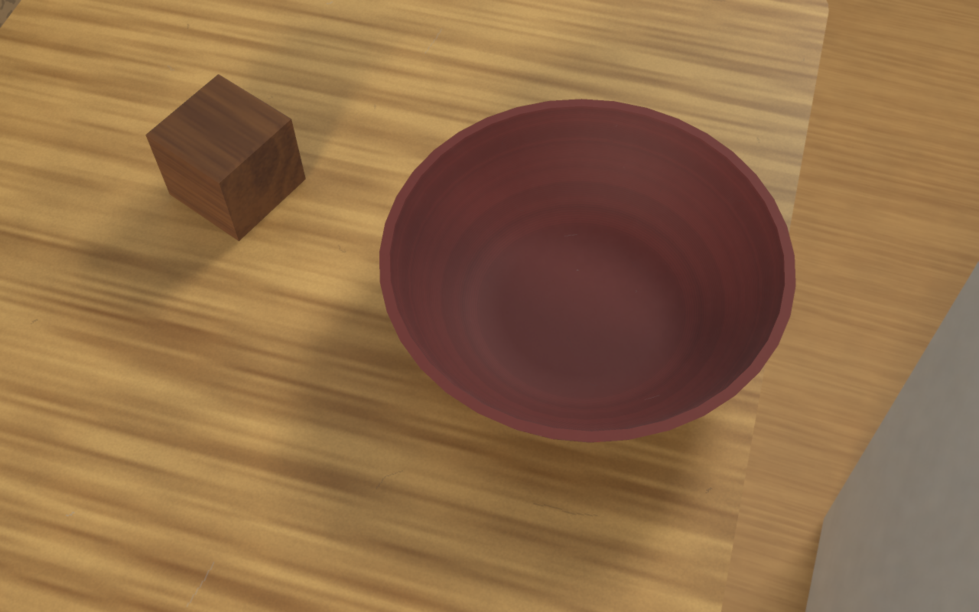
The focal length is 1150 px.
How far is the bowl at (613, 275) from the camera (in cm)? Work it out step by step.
True size ≈ 11.6 cm
Edge pixels: (384, 230), (790, 311)
Size in the image = √((790 - 384)² + (311 - 230)²) = 414 px
Distance from the camera = focal length · true size / size in the image = 1150 · 11.6 / 414 = 32.2 cm
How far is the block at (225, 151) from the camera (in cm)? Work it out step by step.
True size ≈ 4.3 cm
Edge pixels: (182, 104), (276, 206)
Size in the image = √((276 - 182)² + (206 - 104)²) = 139 px
Distance from the camera = focal length · true size / size in the image = 1150 · 4.3 / 139 = 35.6 cm
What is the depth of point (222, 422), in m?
0.334
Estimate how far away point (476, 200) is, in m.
0.357
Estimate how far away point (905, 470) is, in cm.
81.4
